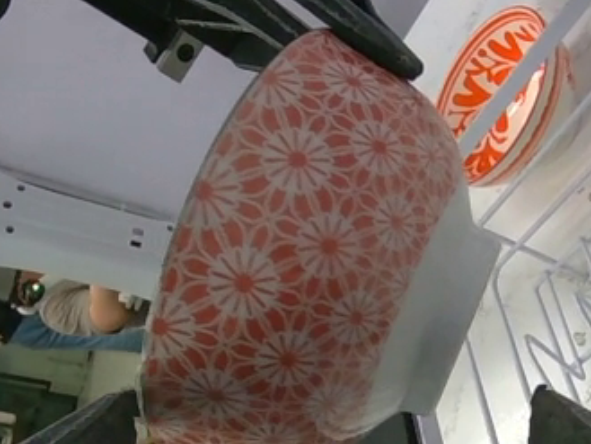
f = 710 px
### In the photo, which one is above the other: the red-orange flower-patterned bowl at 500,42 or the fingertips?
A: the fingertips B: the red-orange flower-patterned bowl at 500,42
B: the red-orange flower-patterned bowl at 500,42

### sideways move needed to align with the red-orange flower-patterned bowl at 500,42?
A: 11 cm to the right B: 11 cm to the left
A: 11 cm to the right

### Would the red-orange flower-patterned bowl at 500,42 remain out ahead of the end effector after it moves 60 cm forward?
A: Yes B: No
B: No

